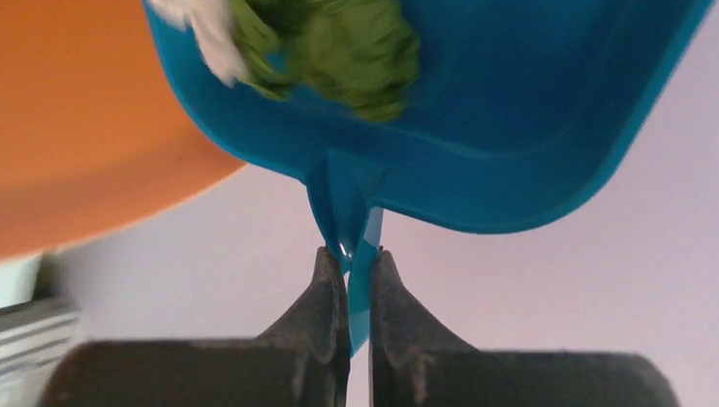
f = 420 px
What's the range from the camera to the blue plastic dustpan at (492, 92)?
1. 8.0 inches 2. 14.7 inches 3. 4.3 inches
3. 4.3 inches
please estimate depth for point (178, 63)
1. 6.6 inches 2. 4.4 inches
2. 4.4 inches
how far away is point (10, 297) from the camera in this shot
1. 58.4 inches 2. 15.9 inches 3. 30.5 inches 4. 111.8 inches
2. 15.9 inches
